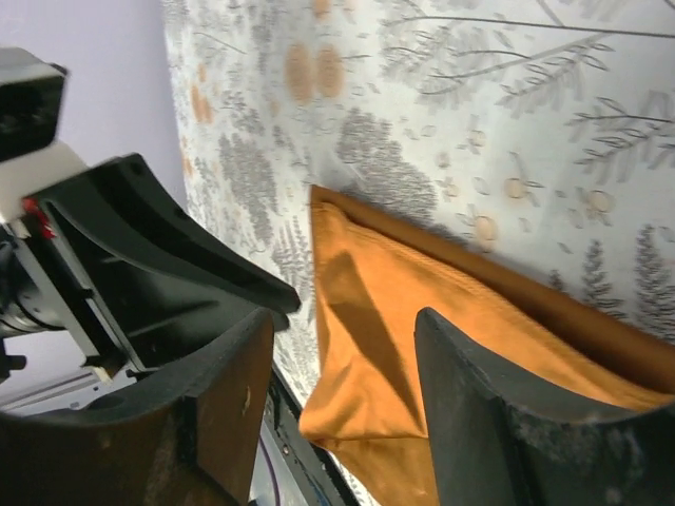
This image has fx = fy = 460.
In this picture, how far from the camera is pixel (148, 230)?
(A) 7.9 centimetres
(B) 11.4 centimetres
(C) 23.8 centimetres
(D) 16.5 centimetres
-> (C) 23.8 centimetres
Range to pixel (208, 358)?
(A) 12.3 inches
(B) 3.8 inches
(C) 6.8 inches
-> (B) 3.8 inches
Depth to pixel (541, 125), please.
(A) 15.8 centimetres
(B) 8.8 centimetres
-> (A) 15.8 centimetres
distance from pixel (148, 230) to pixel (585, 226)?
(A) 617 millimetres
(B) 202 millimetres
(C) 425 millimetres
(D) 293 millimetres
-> (B) 202 millimetres
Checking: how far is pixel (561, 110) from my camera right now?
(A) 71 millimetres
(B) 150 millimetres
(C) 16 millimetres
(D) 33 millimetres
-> (B) 150 millimetres
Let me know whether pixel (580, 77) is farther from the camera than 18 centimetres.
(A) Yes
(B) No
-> (B) No
